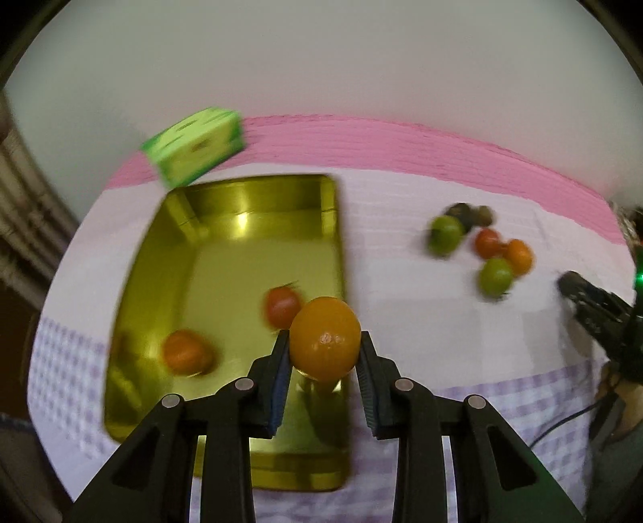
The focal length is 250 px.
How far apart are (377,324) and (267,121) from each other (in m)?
0.369

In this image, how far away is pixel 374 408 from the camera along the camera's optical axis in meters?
0.068

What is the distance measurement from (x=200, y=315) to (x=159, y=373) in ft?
0.215

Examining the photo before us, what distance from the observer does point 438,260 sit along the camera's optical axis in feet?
0.716

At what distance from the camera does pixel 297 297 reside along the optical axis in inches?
6.86

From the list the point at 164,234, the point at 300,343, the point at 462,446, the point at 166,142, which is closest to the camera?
the point at 462,446

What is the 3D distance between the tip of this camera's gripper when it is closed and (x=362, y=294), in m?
0.081

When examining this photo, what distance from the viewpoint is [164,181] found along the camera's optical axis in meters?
0.253

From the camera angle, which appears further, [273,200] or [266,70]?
[266,70]

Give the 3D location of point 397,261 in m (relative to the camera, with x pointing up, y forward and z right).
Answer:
(0.010, 0.218, 0.068)

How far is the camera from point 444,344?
0.177 m

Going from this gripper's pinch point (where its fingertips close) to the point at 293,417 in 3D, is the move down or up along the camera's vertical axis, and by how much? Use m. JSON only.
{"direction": "down", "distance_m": 0.068}

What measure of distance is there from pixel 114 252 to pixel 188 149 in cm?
16.0

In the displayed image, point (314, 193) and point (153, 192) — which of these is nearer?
point (314, 193)

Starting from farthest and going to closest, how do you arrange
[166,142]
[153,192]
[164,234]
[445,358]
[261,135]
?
[261,135] → [153,192] → [166,142] → [164,234] → [445,358]

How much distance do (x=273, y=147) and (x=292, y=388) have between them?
306 millimetres

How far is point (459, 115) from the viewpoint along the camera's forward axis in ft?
1.042

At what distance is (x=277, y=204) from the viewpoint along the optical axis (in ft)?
0.774

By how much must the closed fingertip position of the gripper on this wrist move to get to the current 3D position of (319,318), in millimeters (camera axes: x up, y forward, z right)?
(15, -25, -1)

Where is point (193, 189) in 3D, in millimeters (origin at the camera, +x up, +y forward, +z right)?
(82, 212, -128)

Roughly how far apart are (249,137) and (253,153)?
0.053 meters

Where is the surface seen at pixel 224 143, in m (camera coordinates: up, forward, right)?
(0.175, 0.285, -0.134)

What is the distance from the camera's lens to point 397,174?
0.282 metres

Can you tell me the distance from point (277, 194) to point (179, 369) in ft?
0.573

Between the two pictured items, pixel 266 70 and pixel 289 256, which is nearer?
pixel 289 256

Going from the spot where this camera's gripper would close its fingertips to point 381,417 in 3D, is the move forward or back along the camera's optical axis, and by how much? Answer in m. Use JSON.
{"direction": "back", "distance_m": 0.067}

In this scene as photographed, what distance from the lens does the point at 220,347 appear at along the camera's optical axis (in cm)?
17.8
